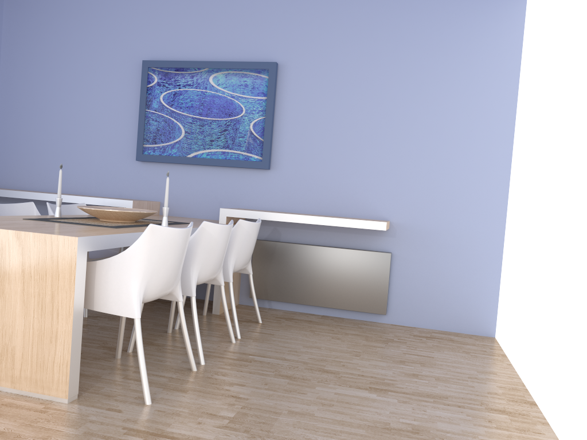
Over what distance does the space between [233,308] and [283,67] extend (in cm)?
213

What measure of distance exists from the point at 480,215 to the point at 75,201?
3.33 metres

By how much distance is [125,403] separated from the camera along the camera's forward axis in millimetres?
2226

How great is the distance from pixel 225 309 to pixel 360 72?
2.24 meters

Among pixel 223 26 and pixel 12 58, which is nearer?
pixel 223 26

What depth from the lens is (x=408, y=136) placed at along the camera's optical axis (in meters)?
4.10

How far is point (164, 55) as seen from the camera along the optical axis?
4588 millimetres

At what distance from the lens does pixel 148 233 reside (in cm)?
226

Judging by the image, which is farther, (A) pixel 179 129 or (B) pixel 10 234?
(A) pixel 179 129

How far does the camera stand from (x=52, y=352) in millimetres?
2190

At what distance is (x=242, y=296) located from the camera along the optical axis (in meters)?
4.45

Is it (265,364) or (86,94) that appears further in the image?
(86,94)

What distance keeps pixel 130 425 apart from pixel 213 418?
13.1 inches

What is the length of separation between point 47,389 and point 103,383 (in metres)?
0.28

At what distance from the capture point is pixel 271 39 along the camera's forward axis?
14.3 feet

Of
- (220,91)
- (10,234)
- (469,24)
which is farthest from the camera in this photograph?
(220,91)

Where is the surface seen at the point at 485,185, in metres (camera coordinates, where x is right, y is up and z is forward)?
(1.50, 0.27, 3.97)

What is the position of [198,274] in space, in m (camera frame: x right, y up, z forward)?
(-0.54, -0.31, 2.88)

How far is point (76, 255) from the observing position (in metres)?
2.15

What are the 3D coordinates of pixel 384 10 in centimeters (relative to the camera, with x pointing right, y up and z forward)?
(74, 170, 413)

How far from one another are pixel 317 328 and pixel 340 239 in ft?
2.64

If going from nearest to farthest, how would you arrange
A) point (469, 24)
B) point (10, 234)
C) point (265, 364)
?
point (10, 234) < point (265, 364) < point (469, 24)

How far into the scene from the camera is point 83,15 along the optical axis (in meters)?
4.77
